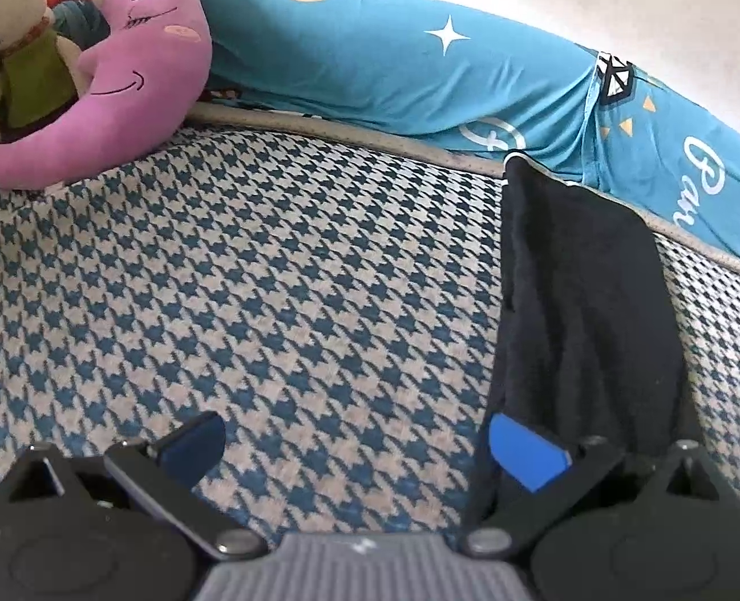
How far does the blue printed bolster at (411, 64) sit from the pink moon plush at (126, 88)?
29.8 cm
distance camera the houndstooth mattress at (238, 295)
27.4 cm
The long black garment at (581, 295) — depth?
29.8 cm
how about the pink moon plush at (126, 88), is it farther than 10 cm from the camera
True or false?
True
Which one is less deep in the scene, point (693, 328) or the blue printed bolster at (411, 64)?
Point (693, 328)
From the camera, how far is point (228, 327)?
25.5 cm
